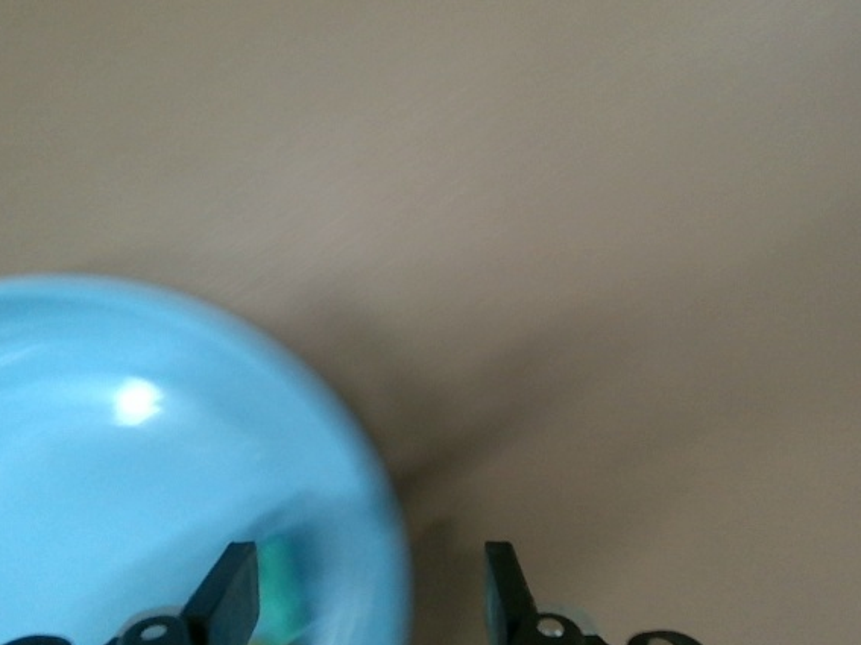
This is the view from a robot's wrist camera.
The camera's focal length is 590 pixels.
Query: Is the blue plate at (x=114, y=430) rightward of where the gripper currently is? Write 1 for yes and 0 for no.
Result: 0
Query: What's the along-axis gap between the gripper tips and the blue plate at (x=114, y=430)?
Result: Still 2.0 centimetres.
